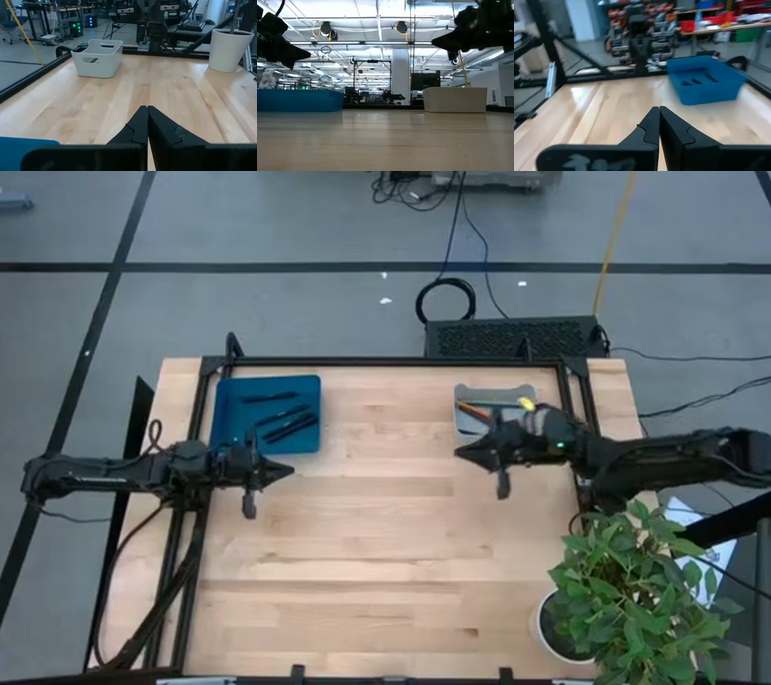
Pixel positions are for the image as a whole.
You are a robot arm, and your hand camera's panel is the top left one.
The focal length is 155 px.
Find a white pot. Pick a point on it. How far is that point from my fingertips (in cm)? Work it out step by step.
Where the fingertips would meet: at (148, 113), depth ≈ 11.0 cm
White pot: at (228, 49), depth ≈ 53.4 cm
Forward = object depth - fingertip depth = 53.4 - 11.0 = 42.4 cm
Right of the fingertips ≈ 32.1 cm
Down from the fingertips ≈ -15.1 cm
Straight-line distance = √(forward² + right² + down²) = √(42.4² + 32.1² + (-15.1)²) = 55.3 cm
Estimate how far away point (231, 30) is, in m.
0.566
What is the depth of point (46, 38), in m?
3.941
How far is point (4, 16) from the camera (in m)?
3.930
